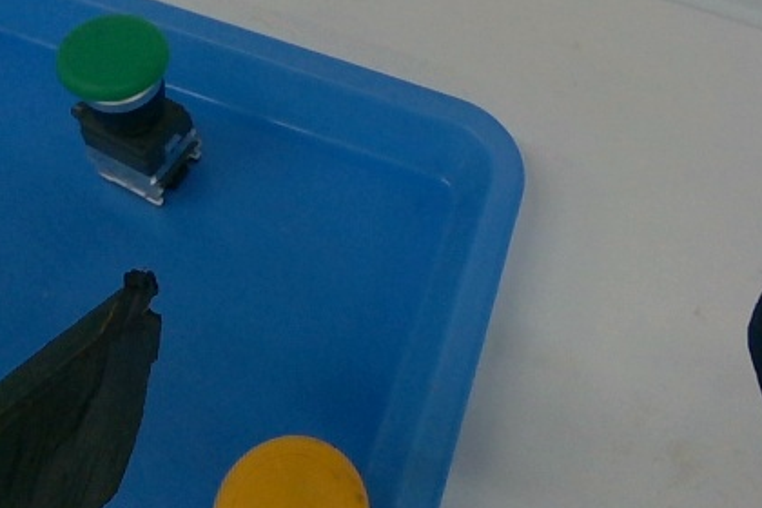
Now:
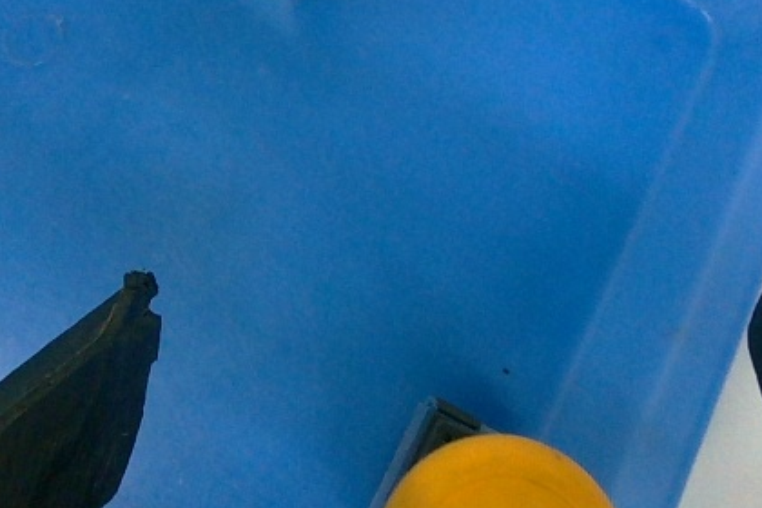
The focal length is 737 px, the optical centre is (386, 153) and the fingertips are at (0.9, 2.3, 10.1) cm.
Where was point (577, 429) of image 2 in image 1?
[380, 472]
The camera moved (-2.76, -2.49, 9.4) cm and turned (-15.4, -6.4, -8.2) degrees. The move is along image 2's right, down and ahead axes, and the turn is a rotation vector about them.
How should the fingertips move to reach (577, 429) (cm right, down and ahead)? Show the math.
Match in image 1: (380, 472)
Lens distortion: small
Without the rotation = (380, 472) rotated by (15.4, 6.4, 8.2) degrees = (431, 259)
Shift in y = 259 - 429 = -170 px
Pixels from centre = 259 - 153 = 106 px
Depth = (focal length × move down - pixels from centre × move ahead) / shift = (737 × (-2.49) - 106 × 9.4) / (-170) = (-1835.13 - 996.4) / (-170) = -2831.53 / (-170) = 16.7 cm
Right of the camera = (x - centre x) × depth / focal length = (577 - 386) × 16.7 / 737 = 4.3 cm
Down from the camera = (y - centre y) × depth / focal length = (429 - 153) × 16.7 / 737 = 6.3 cm
Offset = (right, down, depth) - fingertips = (4.3, 6.3, 16.7) - (0.9, 2.3, 10.1) = (3.4, 4.0, 6.6) cm
Between the fingers? no
